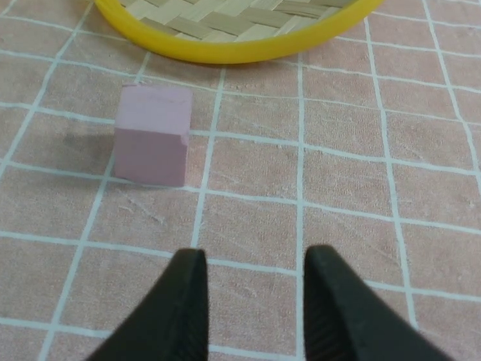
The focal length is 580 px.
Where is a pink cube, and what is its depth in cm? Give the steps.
Position in the image: (154, 107)
Edge pixels: (147, 183), (156, 86)
Apparent size = √((156 − 147)² + (183 − 86)²) = 97 px
Actual size ≈ 4.8 cm
Depth = focal length × actual size ÷ apparent size = 580 × 4.8 ÷ 97 = 28.7 cm
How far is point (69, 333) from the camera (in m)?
0.227
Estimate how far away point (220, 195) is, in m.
0.286
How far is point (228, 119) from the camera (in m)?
0.328
